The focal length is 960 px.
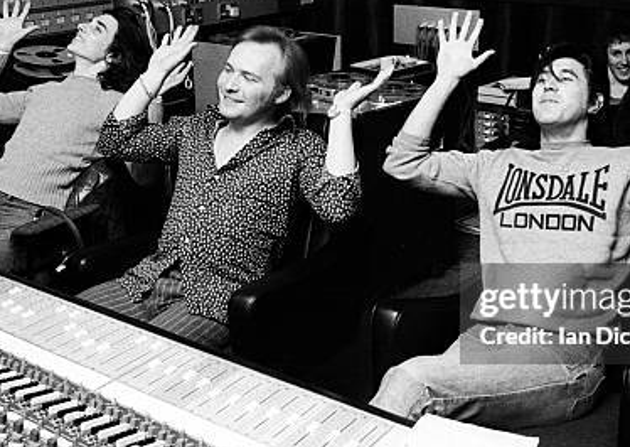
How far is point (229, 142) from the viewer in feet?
9.03

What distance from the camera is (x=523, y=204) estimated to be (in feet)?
8.08

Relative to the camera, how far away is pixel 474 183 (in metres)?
2.58

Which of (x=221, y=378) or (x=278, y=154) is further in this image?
(x=278, y=154)

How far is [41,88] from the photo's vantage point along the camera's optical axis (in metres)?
3.50

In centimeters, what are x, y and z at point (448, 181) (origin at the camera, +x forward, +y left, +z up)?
(258, -36, 11)

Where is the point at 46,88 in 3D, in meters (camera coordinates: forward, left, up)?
(3.48, 0.96, 0.48)

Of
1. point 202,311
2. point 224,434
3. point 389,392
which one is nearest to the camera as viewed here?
point 224,434

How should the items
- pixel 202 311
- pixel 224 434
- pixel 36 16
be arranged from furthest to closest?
1. pixel 36 16
2. pixel 202 311
3. pixel 224 434

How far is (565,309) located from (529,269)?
0.13 m

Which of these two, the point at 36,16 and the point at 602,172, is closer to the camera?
the point at 602,172

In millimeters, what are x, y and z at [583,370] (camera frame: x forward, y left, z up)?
(2338, -659, -360)

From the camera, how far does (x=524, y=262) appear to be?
2.42 meters

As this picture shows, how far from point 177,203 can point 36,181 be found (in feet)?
2.72

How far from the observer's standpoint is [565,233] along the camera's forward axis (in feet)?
7.88

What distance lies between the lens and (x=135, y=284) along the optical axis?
2742mm

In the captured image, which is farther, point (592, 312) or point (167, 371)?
point (592, 312)

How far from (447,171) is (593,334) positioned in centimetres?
58

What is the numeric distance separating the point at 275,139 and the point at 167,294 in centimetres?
52

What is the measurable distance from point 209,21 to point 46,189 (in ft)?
7.60

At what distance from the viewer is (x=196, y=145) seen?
278 centimetres

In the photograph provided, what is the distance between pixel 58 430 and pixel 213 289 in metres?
1.11

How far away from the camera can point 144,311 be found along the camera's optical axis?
269 cm
